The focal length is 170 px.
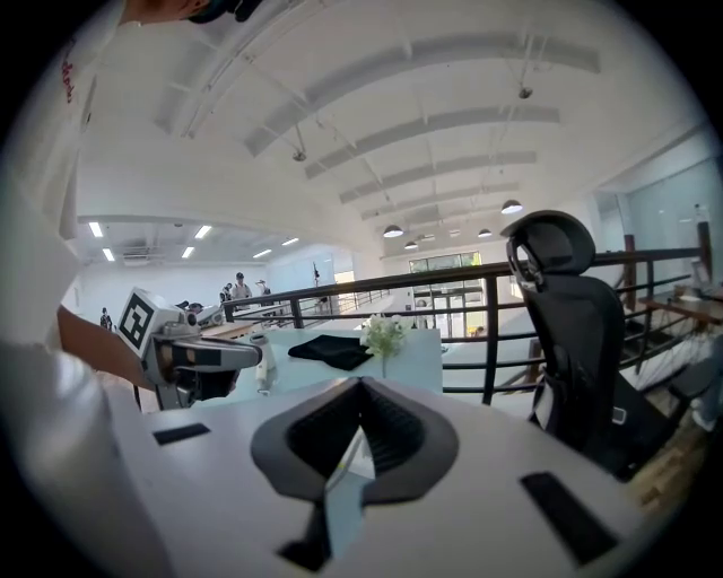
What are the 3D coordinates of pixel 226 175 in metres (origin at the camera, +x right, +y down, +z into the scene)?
(-2.195, -1.846, 1.998)

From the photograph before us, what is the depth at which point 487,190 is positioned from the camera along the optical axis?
4.156 m

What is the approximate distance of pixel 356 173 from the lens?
150.15 inches

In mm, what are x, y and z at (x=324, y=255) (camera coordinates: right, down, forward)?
(-1251, -1126, 5442)

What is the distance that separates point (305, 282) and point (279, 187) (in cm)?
297.1

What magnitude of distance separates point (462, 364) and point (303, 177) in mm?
4591

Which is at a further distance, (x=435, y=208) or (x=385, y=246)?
(x=385, y=246)

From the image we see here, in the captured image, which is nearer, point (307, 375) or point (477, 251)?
point (307, 375)

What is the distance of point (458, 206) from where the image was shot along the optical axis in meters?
5.212

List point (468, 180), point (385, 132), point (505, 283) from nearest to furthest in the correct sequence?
point (385, 132) → point (468, 180) → point (505, 283)

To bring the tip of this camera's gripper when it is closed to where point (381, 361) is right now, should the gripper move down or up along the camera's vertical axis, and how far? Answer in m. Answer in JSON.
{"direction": "down", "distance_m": 0.174}

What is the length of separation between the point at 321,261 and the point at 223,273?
10.714ft

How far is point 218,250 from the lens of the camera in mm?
4372

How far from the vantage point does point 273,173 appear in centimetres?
283.1

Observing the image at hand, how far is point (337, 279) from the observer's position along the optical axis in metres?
5.378

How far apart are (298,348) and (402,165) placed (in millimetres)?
4713

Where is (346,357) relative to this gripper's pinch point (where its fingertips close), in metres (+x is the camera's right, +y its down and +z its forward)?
(-0.049, 0.171, 0.439)

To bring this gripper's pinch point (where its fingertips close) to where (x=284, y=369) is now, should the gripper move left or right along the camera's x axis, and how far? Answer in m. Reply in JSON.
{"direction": "left", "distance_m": 0.259}

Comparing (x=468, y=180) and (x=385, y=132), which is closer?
(x=385, y=132)

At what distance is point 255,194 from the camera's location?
2.535 m

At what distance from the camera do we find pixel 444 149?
3.046 m

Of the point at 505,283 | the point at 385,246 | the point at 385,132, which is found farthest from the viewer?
the point at 385,246

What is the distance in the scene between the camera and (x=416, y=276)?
94.2 centimetres

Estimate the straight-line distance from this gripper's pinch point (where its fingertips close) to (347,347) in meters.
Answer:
0.557

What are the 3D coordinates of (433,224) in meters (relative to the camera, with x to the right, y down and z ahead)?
(2.704, -2.551, 6.078)

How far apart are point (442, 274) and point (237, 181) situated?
10.985 feet

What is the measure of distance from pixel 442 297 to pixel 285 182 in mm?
6841
